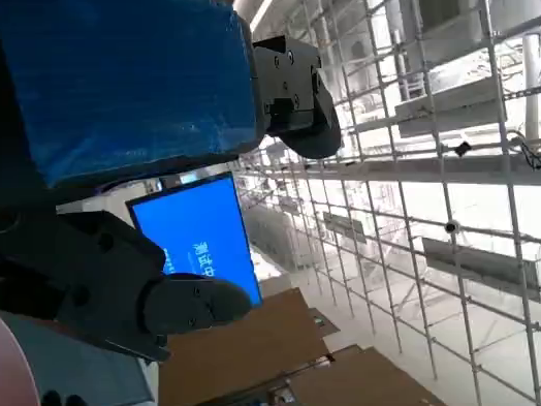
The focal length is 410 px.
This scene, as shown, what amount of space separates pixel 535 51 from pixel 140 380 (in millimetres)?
2445

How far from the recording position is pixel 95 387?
965mm

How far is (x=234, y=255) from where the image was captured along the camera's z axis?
1393 mm

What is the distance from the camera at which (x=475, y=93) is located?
2.530 metres

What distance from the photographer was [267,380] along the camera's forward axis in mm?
3170

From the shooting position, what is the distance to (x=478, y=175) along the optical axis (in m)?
2.555

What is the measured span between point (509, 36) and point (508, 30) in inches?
1.40

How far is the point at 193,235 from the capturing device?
1345 millimetres

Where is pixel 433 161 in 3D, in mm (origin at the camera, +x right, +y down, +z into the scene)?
(1174, -297, 2952)

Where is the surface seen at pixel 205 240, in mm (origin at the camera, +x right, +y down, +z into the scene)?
(-217, 126, 1358)

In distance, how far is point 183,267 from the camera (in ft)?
4.388

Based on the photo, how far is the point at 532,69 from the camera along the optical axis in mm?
2190

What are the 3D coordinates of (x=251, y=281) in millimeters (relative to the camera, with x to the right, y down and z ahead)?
(-67, 277, 1419)

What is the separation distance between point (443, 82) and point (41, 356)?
279.0cm

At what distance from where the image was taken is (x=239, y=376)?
315.7 centimetres

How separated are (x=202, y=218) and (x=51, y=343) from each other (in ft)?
1.904

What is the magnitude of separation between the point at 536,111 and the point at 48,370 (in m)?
2.546
